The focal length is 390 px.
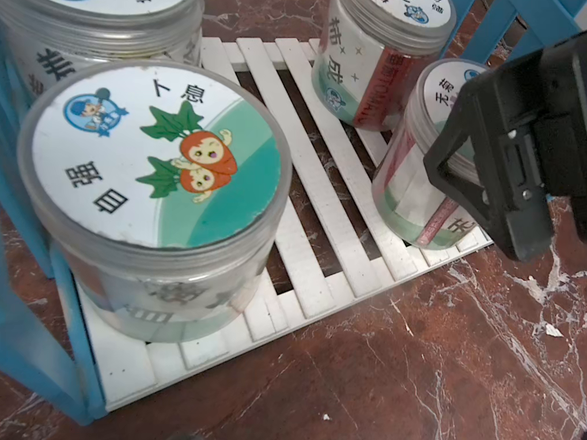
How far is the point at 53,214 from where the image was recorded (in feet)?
0.446

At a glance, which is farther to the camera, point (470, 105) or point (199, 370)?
point (199, 370)

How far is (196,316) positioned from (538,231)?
147 mm

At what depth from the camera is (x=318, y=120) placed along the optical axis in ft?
0.983

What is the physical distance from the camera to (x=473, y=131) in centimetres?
13.1

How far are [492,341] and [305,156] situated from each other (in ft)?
0.602

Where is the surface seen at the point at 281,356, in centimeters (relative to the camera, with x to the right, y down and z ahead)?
(-0.5, 7.3, 22.7)

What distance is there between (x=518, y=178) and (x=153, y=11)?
0.163 metres

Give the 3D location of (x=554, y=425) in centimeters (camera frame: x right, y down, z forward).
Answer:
(17.9, 13.4, 23.0)

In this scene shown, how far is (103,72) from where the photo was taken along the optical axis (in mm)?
164

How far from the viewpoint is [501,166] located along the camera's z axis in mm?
123

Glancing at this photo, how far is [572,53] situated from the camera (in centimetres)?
10.1

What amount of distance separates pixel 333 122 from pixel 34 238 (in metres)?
0.190

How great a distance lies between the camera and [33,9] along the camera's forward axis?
0.176 meters

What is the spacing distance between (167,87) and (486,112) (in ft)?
0.394

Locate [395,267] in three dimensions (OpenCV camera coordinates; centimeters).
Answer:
(6.8, 3.0, 24.8)

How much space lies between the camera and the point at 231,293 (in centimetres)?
17.9

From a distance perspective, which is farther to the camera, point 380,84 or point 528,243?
point 380,84

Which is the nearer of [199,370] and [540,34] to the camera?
[199,370]

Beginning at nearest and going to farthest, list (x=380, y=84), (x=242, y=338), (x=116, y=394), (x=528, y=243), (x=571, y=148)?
1. (x=571, y=148)
2. (x=528, y=243)
3. (x=116, y=394)
4. (x=242, y=338)
5. (x=380, y=84)

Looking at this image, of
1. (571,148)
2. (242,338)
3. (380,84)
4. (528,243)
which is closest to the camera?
(571,148)

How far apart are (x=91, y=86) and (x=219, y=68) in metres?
0.154

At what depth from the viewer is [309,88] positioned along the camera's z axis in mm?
314
